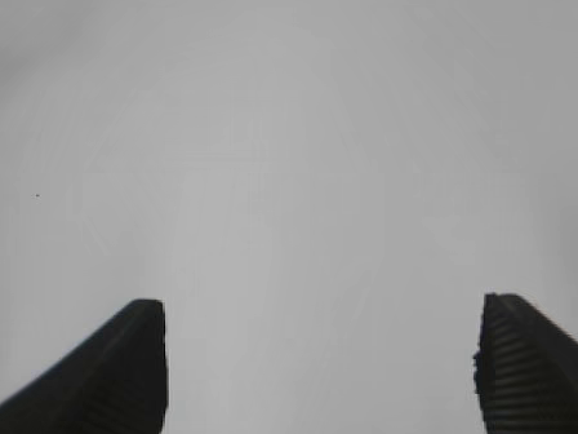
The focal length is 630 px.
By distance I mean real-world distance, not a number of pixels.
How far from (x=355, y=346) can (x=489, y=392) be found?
0.886 feet

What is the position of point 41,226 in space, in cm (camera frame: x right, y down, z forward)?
(-16.1, 0.6, 43.0)

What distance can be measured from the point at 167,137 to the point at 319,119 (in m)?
0.115

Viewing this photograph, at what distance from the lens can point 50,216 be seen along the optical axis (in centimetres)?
43.5

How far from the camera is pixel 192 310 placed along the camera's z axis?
394mm

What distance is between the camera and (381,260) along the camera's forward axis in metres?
0.413

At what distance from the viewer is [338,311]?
1.288 feet

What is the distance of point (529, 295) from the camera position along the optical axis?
0.398 meters

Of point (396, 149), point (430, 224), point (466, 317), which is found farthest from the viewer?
point (396, 149)

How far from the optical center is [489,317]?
110mm

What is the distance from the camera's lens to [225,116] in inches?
19.19

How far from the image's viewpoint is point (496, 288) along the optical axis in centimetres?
40.1

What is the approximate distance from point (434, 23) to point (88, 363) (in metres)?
0.522

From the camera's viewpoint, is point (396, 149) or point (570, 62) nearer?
point (396, 149)

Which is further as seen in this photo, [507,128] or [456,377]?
[507,128]

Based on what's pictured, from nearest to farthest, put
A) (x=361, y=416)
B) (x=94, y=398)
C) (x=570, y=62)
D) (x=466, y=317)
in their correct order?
(x=94, y=398) → (x=361, y=416) → (x=466, y=317) → (x=570, y=62)

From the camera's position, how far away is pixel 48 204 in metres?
0.440

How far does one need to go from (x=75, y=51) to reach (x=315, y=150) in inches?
8.59

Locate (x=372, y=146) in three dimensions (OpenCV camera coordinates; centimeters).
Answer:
(6.2, -5.3, 47.1)

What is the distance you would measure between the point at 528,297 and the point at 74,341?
0.279 metres

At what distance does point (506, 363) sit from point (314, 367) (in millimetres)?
277

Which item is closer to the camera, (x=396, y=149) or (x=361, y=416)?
(x=361, y=416)

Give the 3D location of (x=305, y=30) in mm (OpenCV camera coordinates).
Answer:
(14, -161, 546)
